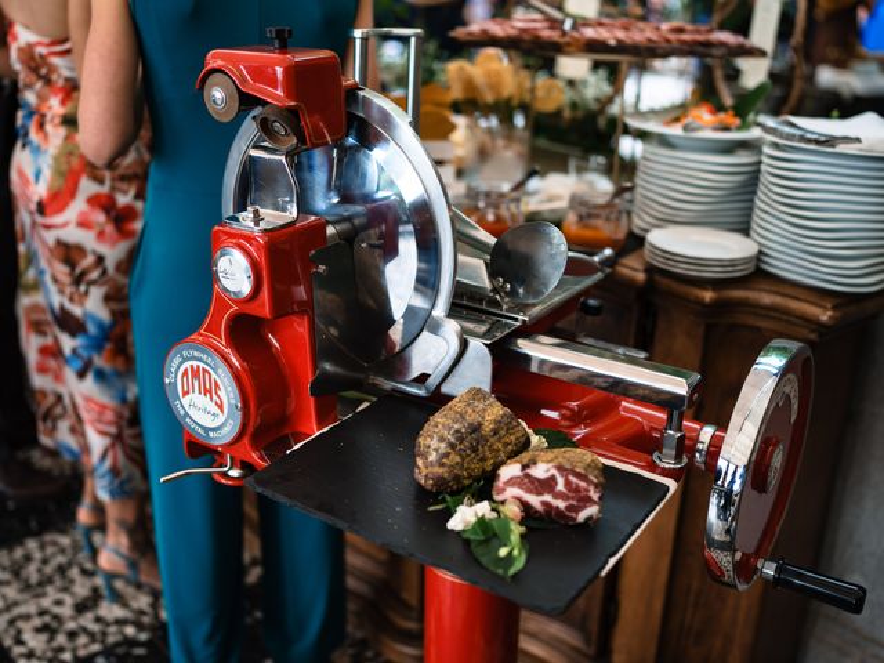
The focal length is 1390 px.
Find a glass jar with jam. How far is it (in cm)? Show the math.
Position in the image: (596, 224)
Edge pixels: (562, 221), (629, 227)
Apparent size = sqrt((629 - 562)^2 + (227 - 221)^2) = 67 px
Physical size: about 10.7 cm
Distance from the camera = focal length * physical size / apparent size = 1390 * 10.7 / 67 = 222.0 cm
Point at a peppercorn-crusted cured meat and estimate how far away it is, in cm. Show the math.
Position in the image: (466, 441)
Edge pixels: (415, 477), (510, 412)
Apparent size = sqrt((510 - 415)^2 + (477 - 412)^2) = 115 px
Physical size: about 12.4 cm
Distance from the camera = focal length * physical size / apparent size = 1390 * 12.4 / 115 = 149.9 cm
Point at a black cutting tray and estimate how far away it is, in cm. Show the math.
Position in the image: (404, 521)
Edge pixels: (267, 467), (615, 554)
Apparent size = sqrt((615 - 267)^2 + (554 - 467)^2) = 359 px
Physical size: about 38.4 cm
Distance from the camera = focal length * physical size / apparent size = 1390 * 38.4 / 359 = 148.7 cm
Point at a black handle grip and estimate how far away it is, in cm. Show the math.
Position in the image: (819, 587)
Edge pixels: (774, 571), (865, 602)
Apparent size = sqrt((865 - 774)^2 + (602 - 571)^2) = 96 px
Physical size: about 10.8 cm
Distance from the camera = focal length * physical size / apparent size = 1390 * 10.8 / 96 = 156.4 cm
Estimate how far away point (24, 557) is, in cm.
298.9
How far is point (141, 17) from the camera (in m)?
1.885
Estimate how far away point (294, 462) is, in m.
1.547
